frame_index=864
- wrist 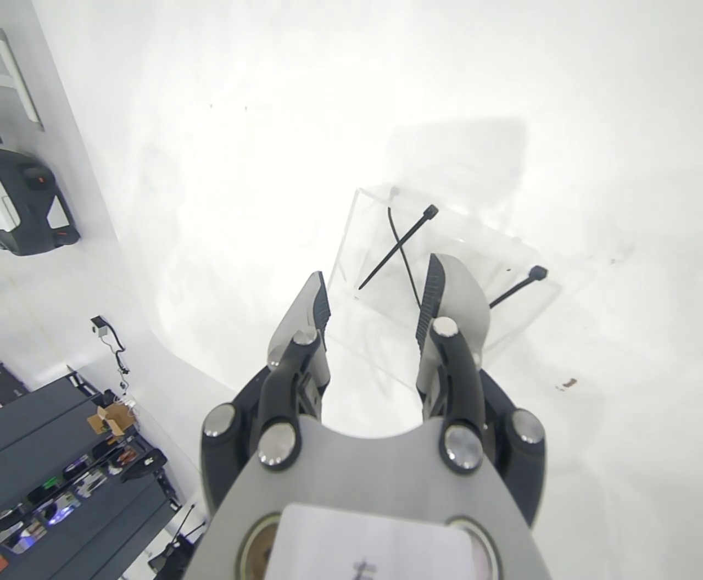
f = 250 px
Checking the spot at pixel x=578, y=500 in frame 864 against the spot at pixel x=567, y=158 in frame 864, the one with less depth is the spot at pixel x=567, y=158 in frame 864.
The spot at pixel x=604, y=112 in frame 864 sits 0.099 m from the camera.
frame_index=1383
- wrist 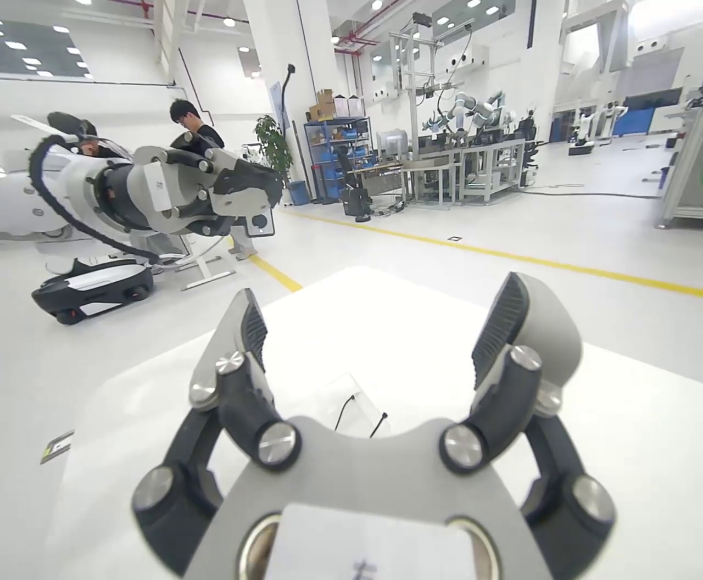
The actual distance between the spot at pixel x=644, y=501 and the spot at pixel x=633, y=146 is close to 7.879 m.
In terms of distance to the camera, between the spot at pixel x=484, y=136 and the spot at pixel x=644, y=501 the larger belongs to the spot at pixel x=484, y=136.
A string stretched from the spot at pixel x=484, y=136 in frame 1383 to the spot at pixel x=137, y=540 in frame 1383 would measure 4.456 m.
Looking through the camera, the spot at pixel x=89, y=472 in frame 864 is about 3.570 m away.
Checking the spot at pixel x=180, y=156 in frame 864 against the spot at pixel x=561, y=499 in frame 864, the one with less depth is the spot at pixel x=561, y=499 in frame 864.
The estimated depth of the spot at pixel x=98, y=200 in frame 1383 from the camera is 0.208 m.
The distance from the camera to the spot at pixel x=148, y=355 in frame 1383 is 1.555 m.
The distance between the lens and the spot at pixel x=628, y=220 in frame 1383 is 2.400 m.
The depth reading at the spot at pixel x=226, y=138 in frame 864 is 0.182 m.
